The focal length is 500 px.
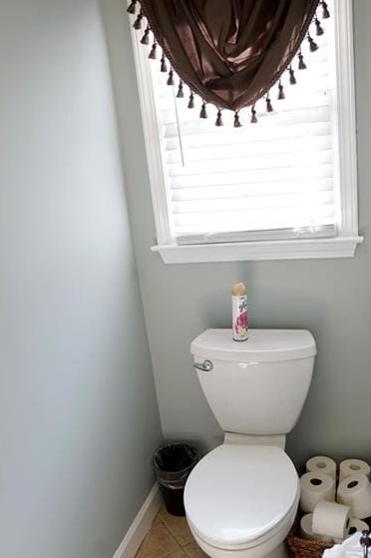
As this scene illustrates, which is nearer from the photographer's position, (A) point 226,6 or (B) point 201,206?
(A) point 226,6

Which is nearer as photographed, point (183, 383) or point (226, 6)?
point (226, 6)

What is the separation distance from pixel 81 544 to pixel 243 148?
142 centimetres

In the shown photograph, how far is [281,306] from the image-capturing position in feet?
6.20

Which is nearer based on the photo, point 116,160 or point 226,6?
point 226,6

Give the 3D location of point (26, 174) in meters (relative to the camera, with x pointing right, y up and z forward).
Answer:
(-0.42, 0.27, 1.33)

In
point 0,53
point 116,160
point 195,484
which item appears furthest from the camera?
point 116,160

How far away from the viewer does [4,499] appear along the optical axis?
47.3 inches

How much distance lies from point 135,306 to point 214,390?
1.53ft

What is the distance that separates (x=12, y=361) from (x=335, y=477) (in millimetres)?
1287

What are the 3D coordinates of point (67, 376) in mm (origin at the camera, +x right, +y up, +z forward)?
(-352, -292, 1481)

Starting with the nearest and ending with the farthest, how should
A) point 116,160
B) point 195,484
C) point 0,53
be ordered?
point 0,53 → point 195,484 → point 116,160

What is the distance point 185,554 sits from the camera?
185 centimetres

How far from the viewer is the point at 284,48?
61.7 inches

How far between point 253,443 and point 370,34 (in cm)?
142

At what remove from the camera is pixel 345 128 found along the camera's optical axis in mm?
1672

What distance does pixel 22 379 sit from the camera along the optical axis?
1285 millimetres

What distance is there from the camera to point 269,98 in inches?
67.1

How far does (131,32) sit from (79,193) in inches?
25.1

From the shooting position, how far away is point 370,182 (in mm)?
1696

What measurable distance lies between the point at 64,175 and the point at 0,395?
67cm

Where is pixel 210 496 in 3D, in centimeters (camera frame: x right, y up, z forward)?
(8, -67, 150)

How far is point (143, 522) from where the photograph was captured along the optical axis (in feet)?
6.37
